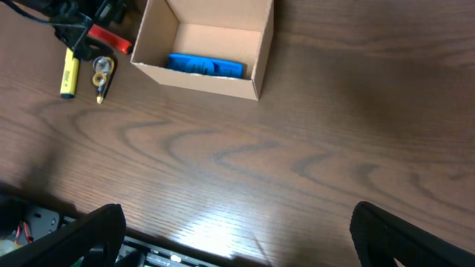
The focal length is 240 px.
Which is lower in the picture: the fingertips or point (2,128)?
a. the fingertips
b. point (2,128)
a
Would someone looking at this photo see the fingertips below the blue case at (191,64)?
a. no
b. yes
b
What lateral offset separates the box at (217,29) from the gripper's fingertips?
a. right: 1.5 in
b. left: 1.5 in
b
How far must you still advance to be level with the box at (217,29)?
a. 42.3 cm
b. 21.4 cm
a
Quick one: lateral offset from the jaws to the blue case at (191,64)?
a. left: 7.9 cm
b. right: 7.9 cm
a
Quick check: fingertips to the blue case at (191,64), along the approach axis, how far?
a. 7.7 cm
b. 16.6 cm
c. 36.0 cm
c
